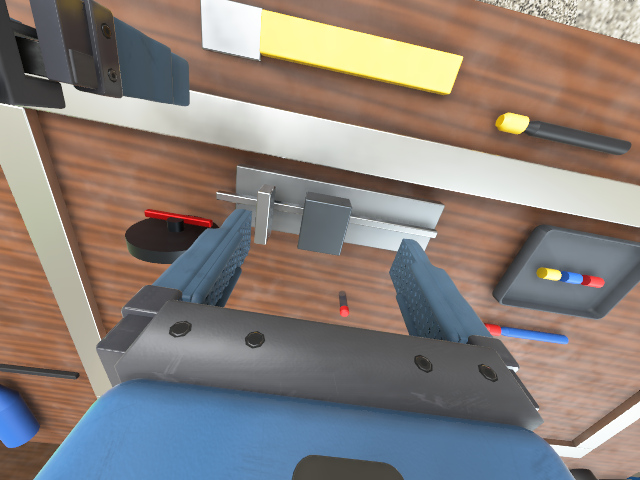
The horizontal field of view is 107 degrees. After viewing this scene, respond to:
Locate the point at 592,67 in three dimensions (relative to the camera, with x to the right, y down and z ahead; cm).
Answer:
(28.6, -18.1, 24.9)

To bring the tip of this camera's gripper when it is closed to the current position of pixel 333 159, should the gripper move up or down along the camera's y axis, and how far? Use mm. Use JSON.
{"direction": "up", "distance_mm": 97}

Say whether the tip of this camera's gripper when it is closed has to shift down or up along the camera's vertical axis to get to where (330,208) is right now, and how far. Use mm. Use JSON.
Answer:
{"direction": "up", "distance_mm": 35}

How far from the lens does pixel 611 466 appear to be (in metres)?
0.668

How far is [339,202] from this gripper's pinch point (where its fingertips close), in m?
0.107

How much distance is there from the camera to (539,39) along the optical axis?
23.8 cm

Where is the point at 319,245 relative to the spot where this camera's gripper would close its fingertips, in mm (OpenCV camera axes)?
(-4, 4, 111)

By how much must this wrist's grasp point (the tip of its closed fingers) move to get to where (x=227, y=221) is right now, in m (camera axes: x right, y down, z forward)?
(-0.052, -0.012, -0.028)

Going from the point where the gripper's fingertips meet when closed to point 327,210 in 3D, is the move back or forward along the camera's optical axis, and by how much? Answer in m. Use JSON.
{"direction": "forward", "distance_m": 0.092}

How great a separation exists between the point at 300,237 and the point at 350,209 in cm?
6.2

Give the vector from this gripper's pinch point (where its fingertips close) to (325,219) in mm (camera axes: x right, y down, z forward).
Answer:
(3, -24, 96)

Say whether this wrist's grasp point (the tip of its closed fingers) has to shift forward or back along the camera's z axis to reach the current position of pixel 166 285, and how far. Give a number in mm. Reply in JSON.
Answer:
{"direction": "back", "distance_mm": 74}

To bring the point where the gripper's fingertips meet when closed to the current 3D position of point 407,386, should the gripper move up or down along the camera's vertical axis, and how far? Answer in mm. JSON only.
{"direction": "down", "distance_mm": 32}

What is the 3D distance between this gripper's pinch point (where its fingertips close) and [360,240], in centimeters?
17.4

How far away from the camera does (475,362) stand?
2.53 inches

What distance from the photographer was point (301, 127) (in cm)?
26.3

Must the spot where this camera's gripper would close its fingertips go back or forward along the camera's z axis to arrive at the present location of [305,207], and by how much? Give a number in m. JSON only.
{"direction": "forward", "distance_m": 0.090}

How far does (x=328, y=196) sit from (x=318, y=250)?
61 mm

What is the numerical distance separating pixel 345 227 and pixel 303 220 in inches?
1.79

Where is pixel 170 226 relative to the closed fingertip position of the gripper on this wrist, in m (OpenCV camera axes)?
(-0.164, -0.017, 0.101)
